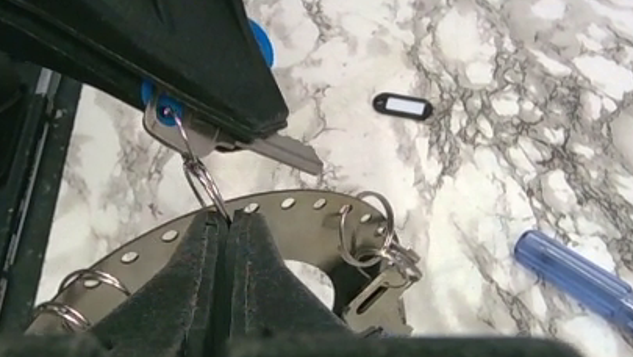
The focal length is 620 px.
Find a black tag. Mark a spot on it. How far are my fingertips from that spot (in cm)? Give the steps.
Where the fingertips would meet: at (237, 227), depth ~ 14.9 cm
Black tag: at (400, 104), depth ~ 50.5 cm
Ahead = object depth - fingertip depth = 50.5 - 14.9 = 35.6 cm
Right of the fingertips ~ 12.1 cm
Down from the fingertips ~ -5.5 cm
Distance = sqrt(ahead**2 + right**2 + down**2) = sqrt(35.6**2 + 12.1**2 + (-5.5)**2) = 38.0 cm
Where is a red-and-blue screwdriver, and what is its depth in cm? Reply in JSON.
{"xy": [608, 292], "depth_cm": 35.7}
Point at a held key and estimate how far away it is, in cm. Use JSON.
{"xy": [289, 152], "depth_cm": 16.6}
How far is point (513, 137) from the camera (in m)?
0.473
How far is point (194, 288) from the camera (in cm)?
9.4
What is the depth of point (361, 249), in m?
0.188
